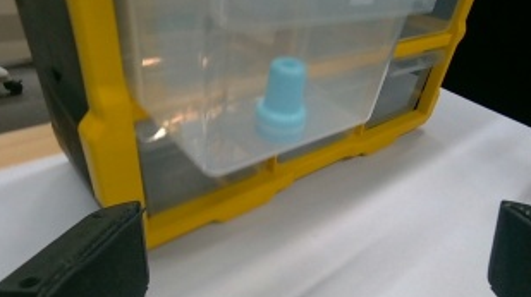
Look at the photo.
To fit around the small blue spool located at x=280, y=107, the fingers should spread 2 centimeters.
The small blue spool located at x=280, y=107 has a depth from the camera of 17 centimeters.
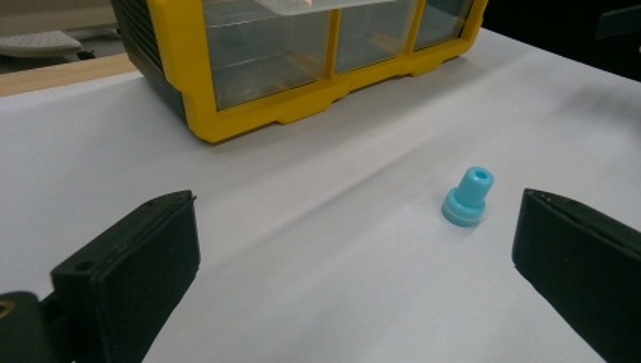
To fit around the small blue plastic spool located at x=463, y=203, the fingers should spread 2 centimeters.
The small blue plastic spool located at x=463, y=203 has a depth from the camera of 22 centimeters.
